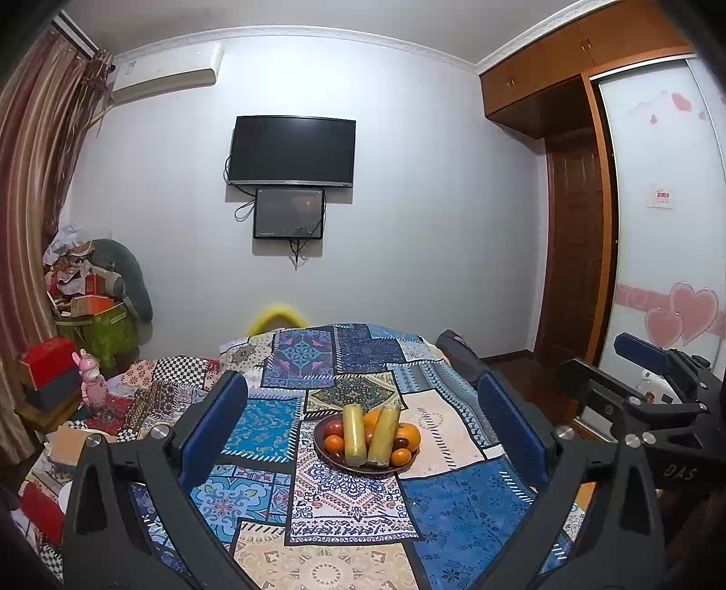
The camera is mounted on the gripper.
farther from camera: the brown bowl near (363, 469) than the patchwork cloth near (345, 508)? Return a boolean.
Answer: True
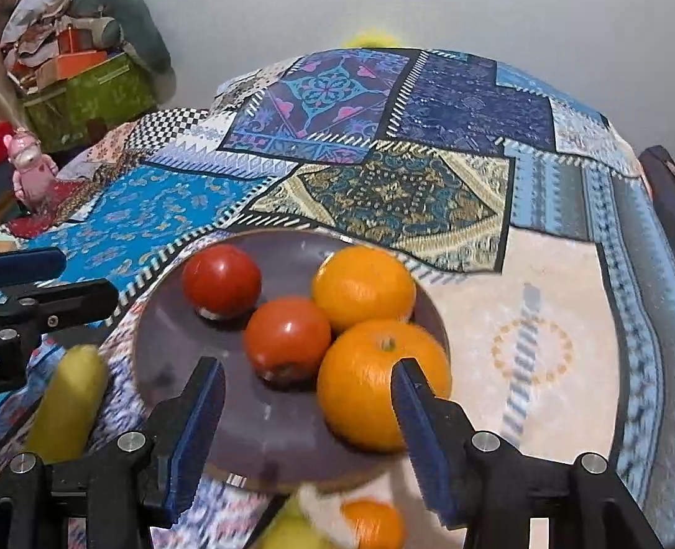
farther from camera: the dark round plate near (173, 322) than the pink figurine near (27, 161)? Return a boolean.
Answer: False
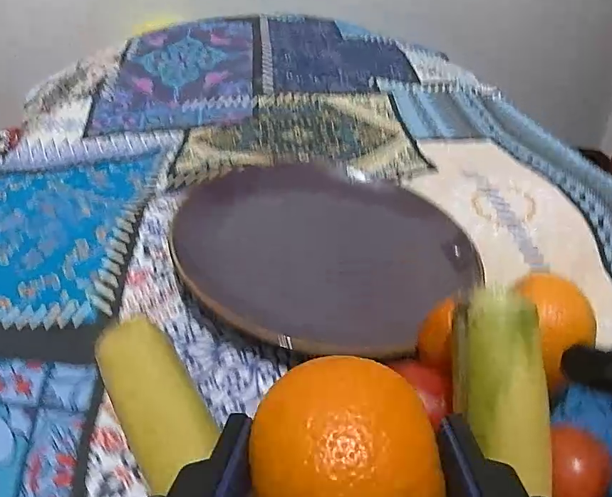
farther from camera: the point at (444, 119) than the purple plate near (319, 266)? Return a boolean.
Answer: True
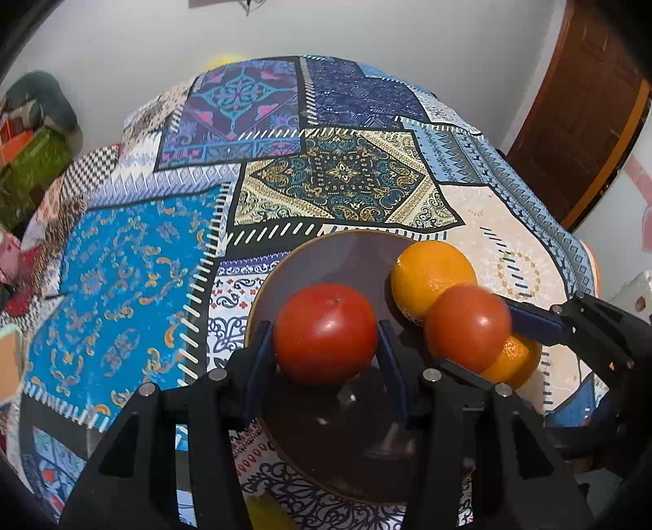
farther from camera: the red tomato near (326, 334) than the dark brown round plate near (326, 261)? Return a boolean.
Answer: False
